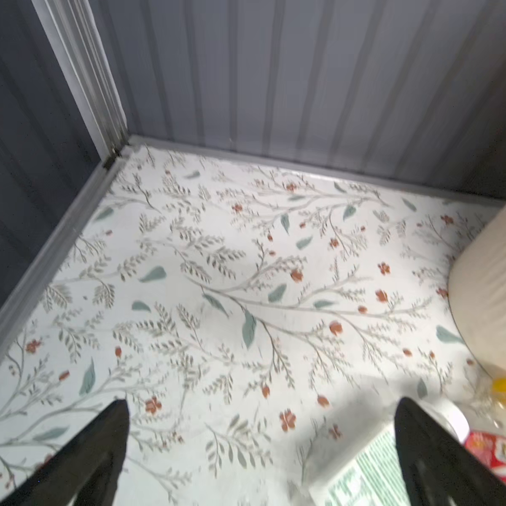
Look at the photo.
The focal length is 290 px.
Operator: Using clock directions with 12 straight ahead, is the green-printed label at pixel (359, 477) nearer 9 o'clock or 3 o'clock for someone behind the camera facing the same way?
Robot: 3 o'clock
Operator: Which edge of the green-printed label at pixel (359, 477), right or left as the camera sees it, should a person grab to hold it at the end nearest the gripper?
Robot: Left
